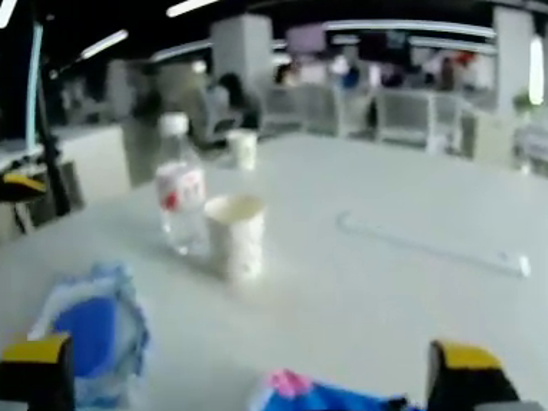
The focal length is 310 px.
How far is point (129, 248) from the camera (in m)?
0.417
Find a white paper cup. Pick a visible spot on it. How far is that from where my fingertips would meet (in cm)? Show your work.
Where the fingertips would meet: pixel (272, 335), depth ≈ 12.8 cm
White paper cup: pixel (241, 232), depth ≈ 30.1 cm
Ahead = object depth - fingertip depth = 30.1 - 12.8 = 17.3 cm
Right of the fingertips ≈ -1.7 cm
Down from the fingertips ≈ -3.4 cm
Total distance = √(ahead² + right² + down²) = √(17.3² + (-1.7)² + (-3.4)²) = 17.7 cm
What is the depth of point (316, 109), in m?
2.430
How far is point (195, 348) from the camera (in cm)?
24.9
